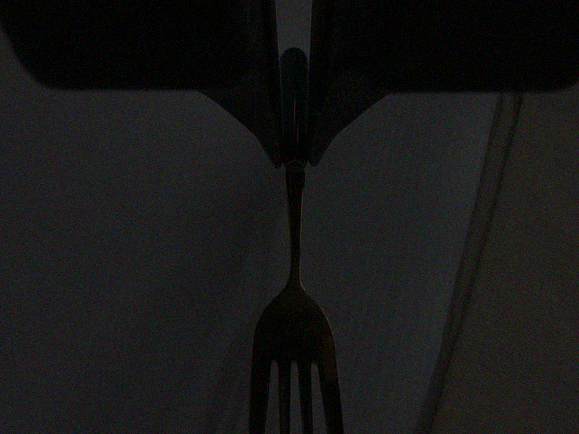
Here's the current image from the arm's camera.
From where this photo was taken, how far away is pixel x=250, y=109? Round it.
0.09 m.
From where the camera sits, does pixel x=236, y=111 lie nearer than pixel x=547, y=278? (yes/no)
Yes.
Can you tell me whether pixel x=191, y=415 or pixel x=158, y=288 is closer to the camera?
Pixel x=191, y=415.
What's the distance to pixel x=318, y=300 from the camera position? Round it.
0.13 m.
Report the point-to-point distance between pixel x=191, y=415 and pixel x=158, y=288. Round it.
0.05 m.
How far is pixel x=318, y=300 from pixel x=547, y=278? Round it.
0.09 m.
